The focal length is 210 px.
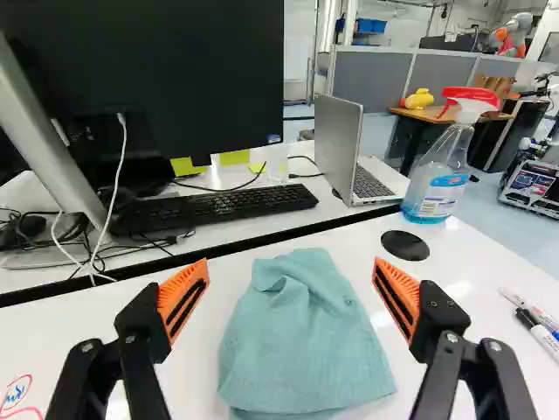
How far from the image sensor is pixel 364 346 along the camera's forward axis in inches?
9.65

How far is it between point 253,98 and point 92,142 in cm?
31.8

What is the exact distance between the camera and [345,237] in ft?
1.442

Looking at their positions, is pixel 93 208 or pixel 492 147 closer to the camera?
pixel 93 208

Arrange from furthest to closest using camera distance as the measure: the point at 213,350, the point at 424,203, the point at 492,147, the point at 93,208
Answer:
1. the point at 492,147
2. the point at 424,203
3. the point at 93,208
4. the point at 213,350

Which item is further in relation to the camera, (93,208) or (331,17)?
(331,17)

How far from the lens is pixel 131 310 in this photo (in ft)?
0.363

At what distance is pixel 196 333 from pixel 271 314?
0.368 ft

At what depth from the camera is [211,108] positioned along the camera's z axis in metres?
0.404

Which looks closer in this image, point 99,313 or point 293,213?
point 99,313

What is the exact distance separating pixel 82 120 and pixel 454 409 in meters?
0.679

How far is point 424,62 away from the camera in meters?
1.814

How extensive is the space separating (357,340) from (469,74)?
119.77 inches

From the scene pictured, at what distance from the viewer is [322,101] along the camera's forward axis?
565 mm

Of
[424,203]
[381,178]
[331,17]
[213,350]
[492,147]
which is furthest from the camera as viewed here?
[331,17]

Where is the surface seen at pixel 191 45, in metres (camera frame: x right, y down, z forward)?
(-0.158, -0.284, 0.339)

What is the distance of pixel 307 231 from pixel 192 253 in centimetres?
24.0

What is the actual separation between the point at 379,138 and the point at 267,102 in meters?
2.093

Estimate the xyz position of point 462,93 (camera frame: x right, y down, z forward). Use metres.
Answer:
(0.303, -0.214, 0.352)

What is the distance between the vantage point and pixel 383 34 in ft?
15.746

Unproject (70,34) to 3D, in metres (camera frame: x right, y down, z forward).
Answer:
(-0.305, -0.257, 0.275)

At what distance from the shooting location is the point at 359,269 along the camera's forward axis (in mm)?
368

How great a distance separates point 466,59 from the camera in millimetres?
1972
